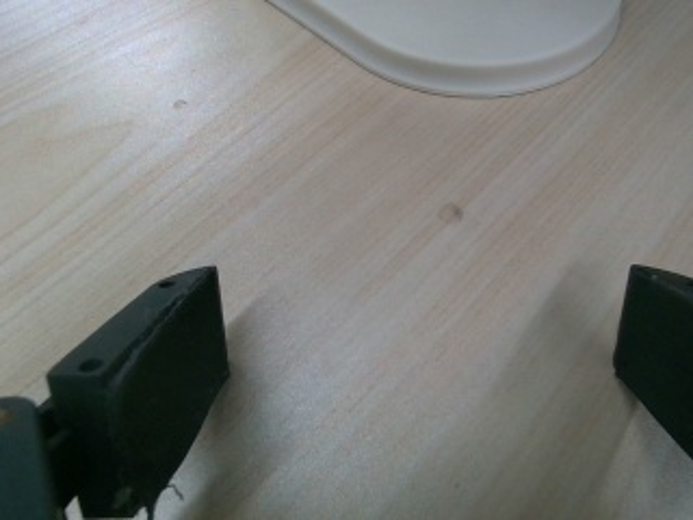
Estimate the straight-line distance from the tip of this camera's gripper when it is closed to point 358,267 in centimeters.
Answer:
1.4

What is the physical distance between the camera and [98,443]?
6.1cm

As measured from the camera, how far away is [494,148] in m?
0.128

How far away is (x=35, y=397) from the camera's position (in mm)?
104

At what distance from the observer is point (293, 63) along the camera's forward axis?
0.481 ft

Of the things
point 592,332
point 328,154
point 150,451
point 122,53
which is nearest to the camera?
point 150,451

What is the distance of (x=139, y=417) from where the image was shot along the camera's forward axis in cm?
6.5

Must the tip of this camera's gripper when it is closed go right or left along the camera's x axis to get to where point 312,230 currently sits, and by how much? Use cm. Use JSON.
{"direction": "left", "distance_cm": 2.4}

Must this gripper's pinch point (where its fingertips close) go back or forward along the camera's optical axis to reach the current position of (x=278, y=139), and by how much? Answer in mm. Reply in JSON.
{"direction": "forward", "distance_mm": 20}

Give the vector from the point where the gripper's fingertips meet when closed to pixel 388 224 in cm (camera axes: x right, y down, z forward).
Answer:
(-0.5, -1.7, 0.6)

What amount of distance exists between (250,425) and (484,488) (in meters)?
0.048

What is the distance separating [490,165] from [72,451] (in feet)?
0.359

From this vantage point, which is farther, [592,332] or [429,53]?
[429,53]

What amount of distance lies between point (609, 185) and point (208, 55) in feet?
0.410

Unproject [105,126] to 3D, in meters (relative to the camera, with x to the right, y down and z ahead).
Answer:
(-0.069, -0.038, 0.139)

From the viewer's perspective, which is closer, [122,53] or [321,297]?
[321,297]

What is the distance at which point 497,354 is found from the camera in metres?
0.102

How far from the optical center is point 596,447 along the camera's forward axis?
0.091m

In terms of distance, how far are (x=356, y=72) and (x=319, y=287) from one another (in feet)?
0.236

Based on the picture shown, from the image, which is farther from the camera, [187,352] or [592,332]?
[592,332]

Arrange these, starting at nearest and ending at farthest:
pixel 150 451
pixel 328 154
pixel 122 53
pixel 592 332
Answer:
pixel 150 451 < pixel 592 332 < pixel 328 154 < pixel 122 53

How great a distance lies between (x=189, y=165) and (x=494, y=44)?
9.3cm

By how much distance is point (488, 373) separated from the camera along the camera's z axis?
100mm

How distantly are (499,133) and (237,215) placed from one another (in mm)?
75

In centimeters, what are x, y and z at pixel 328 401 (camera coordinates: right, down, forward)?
(-0.4, 3.0, 9.9)

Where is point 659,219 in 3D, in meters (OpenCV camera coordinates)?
(0.079, -0.010, 0.114)

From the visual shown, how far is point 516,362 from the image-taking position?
0.100m
